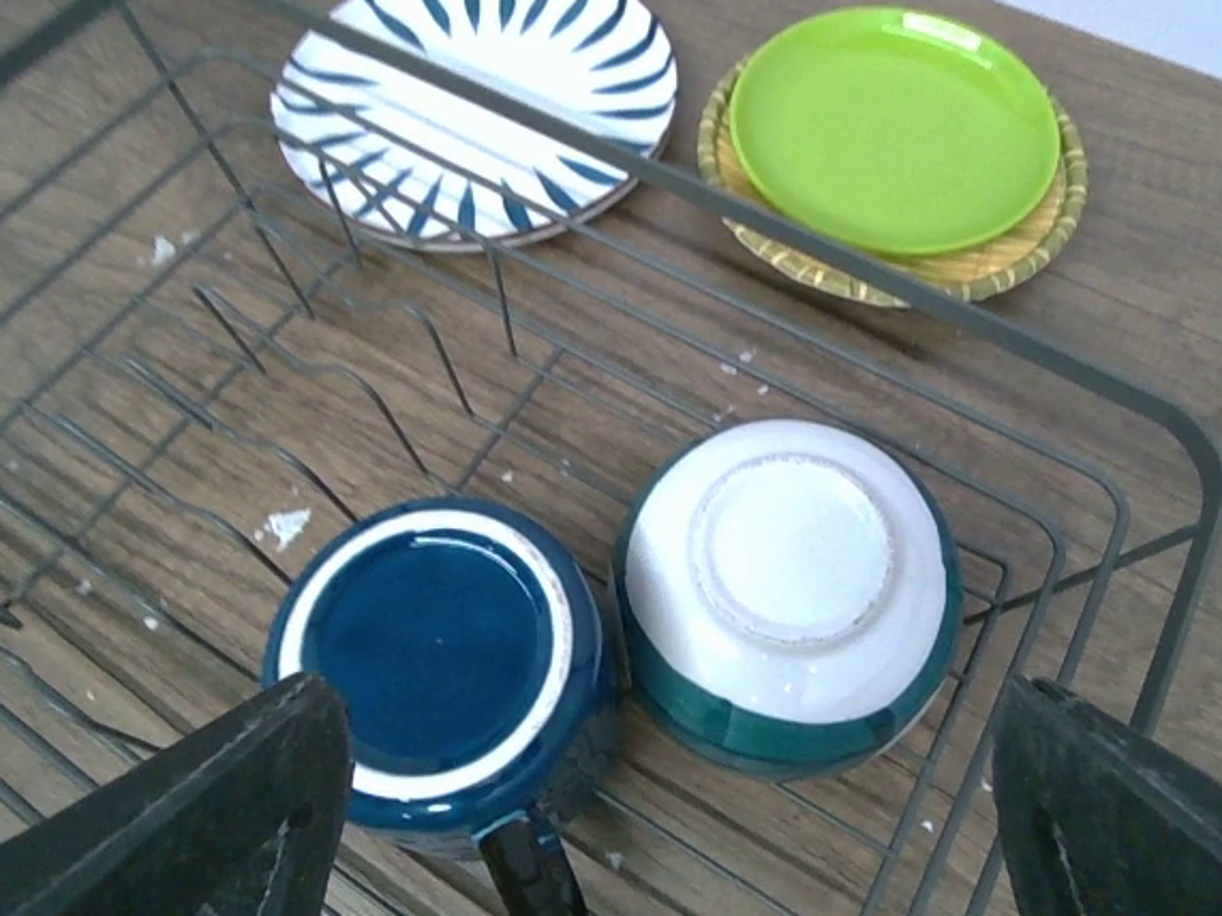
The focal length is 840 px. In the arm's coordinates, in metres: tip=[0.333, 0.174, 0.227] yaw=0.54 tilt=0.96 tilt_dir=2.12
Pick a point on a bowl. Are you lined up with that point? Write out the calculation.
Bowl: pixel (784, 566)
Where the gripper would land if it went straight down: (671, 841)
Gap right in the image ≈ 0.031 m
Gap up in the image ≈ 0.065 m
Image right, in the arm's axes = (cos(yaw), sin(yaw)) = (cos(0.54), sin(0.54)) = (0.858, 0.514)
Image up, in the arm's axes = (-sin(yaw), cos(yaw)) = (-0.514, 0.858)
Move = gap right × image right + gap up × image up = 0.031 × (0.858, 0.514) + 0.065 × (-0.514, 0.858) = (-0.007, 0.072) m
New position = tip + move = (0.333, 0.174) + (-0.007, 0.072) = (0.326, 0.246) m
Distance to move = √((-0.007)² + 0.072²) = 0.072 m
Lined up (within 0.02 m)? 0.072 ≥ 0.02, so no
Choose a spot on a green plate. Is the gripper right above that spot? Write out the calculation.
Green plate: pixel (893, 131)
Where the gripper would land if it went straight down: (671, 841)
Gap right in the image ≈ 0.104 m
Gap up in the image ≈ 0.305 m
Image right, in the arm's axes = (cos(yaw), sin(yaw)) = (cos(0.54), sin(0.54)) = (0.858, 0.514)
Image up, in the arm's axes = (-sin(yaw), cos(yaw)) = (-0.514, 0.858)
Move = gap right × image right + gap up × image up = 0.104 × (0.858, 0.514) + 0.305 × (-0.514, 0.858) = (-0.068, 0.315) m
New position = tip + move = (0.333, 0.174) + (-0.068, 0.315) = (0.265, 0.489) m
Distance to move = √((-0.068)² + 0.315²) = 0.322 m
Lined up (within 0.02 m)? 0.322 ≥ 0.02, so no
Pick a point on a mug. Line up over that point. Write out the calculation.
Mug: pixel (446, 617)
Where the gripper would land if it went straight down: (671, 841)
Gap right in the image ≈ -0.055 m
Gap up in the image ≈ 0.044 m
Image right, in the arm's axes = (cos(yaw), sin(yaw)) = (cos(0.54), sin(0.54)) = (0.858, 0.514)
Image up, in the arm's axes = (-sin(yaw), cos(yaw)) = (-0.514, 0.858)
Move = gap right × image right + gap up × image up = -0.055 × (0.858, 0.514) + 0.044 × (-0.514, 0.858) = (-0.070, 0.009) m
New position = tip + move = (0.333, 0.174) + (-0.070, 0.009) = (0.263, 0.183) m
Distance to move = √((-0.070)² + 0.009²) = 0.071 m
Already lined up (within 0.02 m)? 0.071 ≥ 0.02, so no
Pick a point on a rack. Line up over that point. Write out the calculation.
Rack: pixel (208, 360)
Where the gripper would land if it went straight down: (671, 841)
Gap right in the image ≈ -0.204 m
Gap up in the image ≈ 0.187 m
Image right, in the arm's axes = (cos(yaw), sin(yaw)) = (cos(0.54), sin(0.54)) = (0.858, 0.514)
Image up, in the arm's axes = (-sin(yaw), cos(yaw)) = (-0.514, 0.858)
Move = gap right × image right + gap up × image up = -0.204 × (0.858, 0.514) + 0.187 × (-0.514, 0.858) = (-0.271, 0.056) m
New position = tip + move = (0.333, 0.174) + (-0.271, 0.056) = (0.062, 0.230) m
Distance to move = √((-0.271)² + 0.056²) = 0.277 m
Already lined up (within 0.02 m)? 0.277 ≥ 0.02, so no
